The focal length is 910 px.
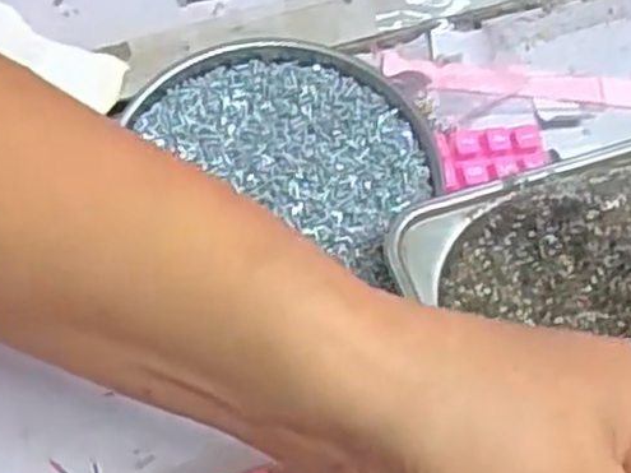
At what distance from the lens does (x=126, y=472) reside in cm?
34.2

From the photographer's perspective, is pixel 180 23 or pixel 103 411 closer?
pixel 103 411

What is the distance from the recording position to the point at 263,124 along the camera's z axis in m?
0.395

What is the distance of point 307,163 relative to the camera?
0.388 m

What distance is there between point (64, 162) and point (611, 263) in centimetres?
19.7

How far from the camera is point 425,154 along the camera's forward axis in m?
0.385

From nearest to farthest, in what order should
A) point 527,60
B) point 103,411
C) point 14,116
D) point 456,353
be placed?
point 456,353
point 14,116
point 103,411
point 527,60

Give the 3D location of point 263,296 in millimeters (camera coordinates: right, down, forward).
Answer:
(-12, 14, 217)

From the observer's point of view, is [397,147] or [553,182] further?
[397,147]

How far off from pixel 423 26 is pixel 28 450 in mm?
256

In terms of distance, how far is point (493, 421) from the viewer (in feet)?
0.666

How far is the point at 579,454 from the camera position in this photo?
0.672 feet

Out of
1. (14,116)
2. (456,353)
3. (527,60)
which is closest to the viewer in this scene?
(456,353)

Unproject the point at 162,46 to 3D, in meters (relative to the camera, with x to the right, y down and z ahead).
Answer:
(-0.070, -0.087, 0.417)

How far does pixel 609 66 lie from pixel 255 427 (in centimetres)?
28.5

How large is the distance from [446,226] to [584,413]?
0.145 m

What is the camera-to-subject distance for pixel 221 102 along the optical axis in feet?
1.297

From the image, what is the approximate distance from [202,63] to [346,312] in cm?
20.9

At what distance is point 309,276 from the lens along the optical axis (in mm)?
220

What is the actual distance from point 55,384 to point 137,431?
38 millimetres

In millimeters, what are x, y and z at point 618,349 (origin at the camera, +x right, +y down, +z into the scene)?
(79, 29, 237)

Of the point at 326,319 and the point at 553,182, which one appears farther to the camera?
the point at 553,182

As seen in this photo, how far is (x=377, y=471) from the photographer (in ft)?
0.712
